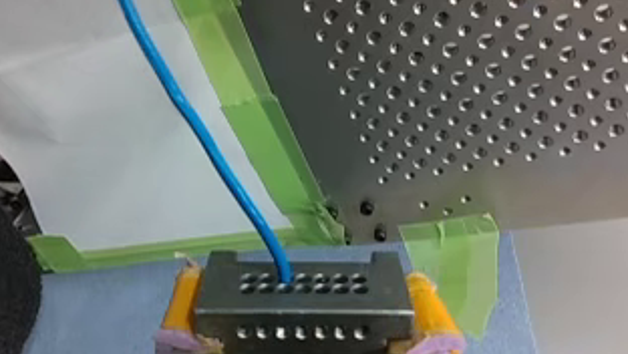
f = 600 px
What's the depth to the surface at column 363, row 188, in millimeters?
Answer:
Roughly 451 mm
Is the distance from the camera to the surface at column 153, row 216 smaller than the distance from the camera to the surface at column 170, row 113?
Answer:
No
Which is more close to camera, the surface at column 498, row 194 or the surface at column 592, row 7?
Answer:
The surface at column 592, row 7
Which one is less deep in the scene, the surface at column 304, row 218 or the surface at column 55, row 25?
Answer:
The surface at column 55, row 25
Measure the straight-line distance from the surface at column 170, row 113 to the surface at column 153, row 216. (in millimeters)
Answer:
Roughly 128 mm
